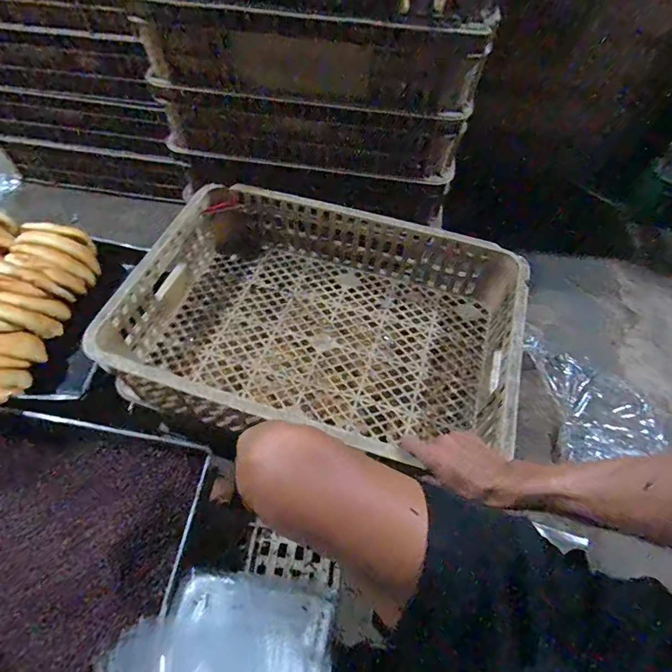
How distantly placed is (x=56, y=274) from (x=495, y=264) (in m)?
0.822

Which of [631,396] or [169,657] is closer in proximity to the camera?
[169,657]

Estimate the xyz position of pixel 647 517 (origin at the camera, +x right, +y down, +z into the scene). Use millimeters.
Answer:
(269, 157, 360)

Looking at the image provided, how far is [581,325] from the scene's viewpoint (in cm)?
99.3

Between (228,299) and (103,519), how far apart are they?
44.3 centimetres

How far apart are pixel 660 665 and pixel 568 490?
13.9cm

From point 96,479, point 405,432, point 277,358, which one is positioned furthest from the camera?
point 277,358

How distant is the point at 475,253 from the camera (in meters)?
0.741

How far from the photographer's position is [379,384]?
71.2cm

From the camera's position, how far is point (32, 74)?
0.964 metres

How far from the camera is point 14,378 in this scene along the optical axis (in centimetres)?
71.5

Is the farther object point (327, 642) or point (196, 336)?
point (196, 336)

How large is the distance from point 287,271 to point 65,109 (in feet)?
2.371

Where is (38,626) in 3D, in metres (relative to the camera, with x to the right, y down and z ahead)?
(-0.284, 0.278, 0.399)

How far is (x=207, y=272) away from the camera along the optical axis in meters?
0.844

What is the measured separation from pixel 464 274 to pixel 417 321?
0.408 ft

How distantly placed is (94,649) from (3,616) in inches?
3.82

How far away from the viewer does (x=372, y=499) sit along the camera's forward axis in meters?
0.349

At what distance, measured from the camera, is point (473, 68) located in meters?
0.667

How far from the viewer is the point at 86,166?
3.713 ft

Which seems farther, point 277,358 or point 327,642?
point 277,358

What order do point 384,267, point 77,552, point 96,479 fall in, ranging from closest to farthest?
point 77,552 → point 96,479 → point 384,267

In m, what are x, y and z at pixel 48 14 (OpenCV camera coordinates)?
(-0.587, -0.657, 0.853)
